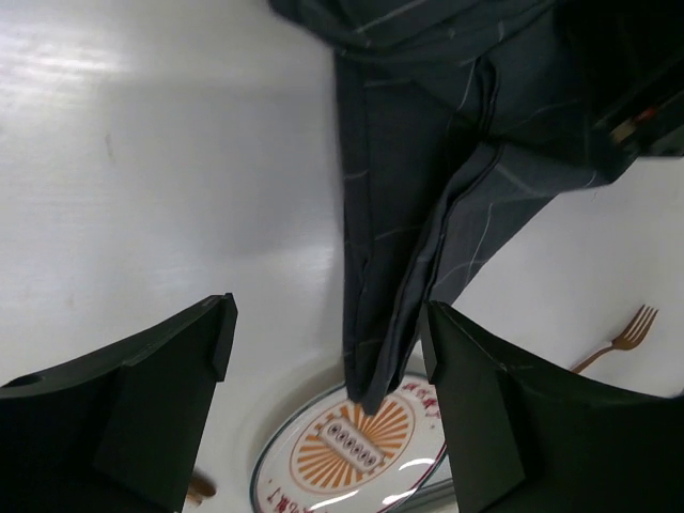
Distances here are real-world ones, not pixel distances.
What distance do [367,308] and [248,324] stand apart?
0.09 m

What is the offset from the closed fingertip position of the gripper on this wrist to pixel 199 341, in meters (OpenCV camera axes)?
(-0.036, 0.007, -0.025)

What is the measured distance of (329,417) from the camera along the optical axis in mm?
356

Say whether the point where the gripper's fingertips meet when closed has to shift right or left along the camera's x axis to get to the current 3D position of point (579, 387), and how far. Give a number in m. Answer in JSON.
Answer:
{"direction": "right", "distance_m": 0.048}

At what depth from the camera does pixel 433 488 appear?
19.02 inches

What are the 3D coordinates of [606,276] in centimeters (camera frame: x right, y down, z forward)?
(26.8, 1.6, 42.1)

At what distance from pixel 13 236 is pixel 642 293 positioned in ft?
1.85

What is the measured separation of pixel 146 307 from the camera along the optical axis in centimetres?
25.4

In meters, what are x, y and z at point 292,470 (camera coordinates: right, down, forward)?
(-0.044, 0.184, 0.366)

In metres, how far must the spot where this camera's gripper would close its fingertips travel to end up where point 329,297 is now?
0.15

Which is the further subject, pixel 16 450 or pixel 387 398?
pixel 387 398

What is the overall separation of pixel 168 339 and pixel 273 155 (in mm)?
161

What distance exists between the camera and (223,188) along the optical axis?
240 millimetres

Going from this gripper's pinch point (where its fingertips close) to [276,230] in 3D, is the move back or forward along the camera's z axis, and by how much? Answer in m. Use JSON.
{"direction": "forward", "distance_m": 0.114}

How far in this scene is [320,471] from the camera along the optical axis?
38.3cm

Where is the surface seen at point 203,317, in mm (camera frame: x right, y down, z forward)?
(-42, 17, 127)

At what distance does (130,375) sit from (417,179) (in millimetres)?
220

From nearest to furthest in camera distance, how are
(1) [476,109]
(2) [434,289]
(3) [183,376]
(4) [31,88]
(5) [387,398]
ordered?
(3) [183,376]
(4) [31,88]
(1) [476,109]
(2) [434,289]
(5) [387,398]

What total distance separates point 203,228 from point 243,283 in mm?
46

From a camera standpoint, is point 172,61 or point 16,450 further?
point 172,61

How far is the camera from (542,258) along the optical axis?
370 millimetres

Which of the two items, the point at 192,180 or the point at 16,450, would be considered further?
the point at 192,180

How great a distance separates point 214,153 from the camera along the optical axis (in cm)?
23.0

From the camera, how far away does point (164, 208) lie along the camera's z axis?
0.23 metres

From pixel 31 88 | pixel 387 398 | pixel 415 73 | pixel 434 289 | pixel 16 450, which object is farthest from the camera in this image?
pixel 387 398

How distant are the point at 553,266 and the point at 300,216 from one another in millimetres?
250

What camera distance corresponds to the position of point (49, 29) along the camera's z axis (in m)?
0.18
